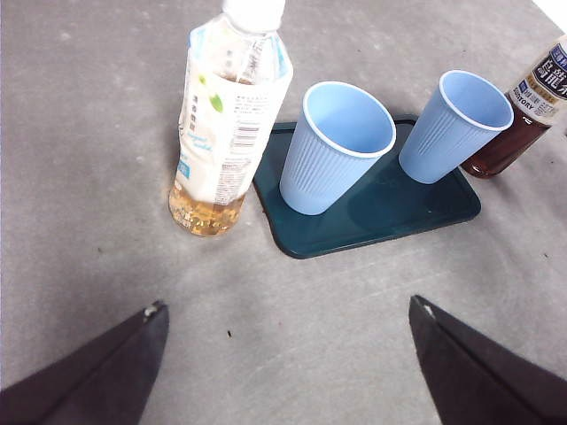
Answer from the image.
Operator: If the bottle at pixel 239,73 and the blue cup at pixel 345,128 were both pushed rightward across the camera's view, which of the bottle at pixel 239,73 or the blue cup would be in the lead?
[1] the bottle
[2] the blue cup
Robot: 2
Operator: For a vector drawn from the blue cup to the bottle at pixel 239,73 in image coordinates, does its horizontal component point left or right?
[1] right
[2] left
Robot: 2
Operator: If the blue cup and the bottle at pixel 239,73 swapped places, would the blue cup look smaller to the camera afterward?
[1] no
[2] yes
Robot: 1
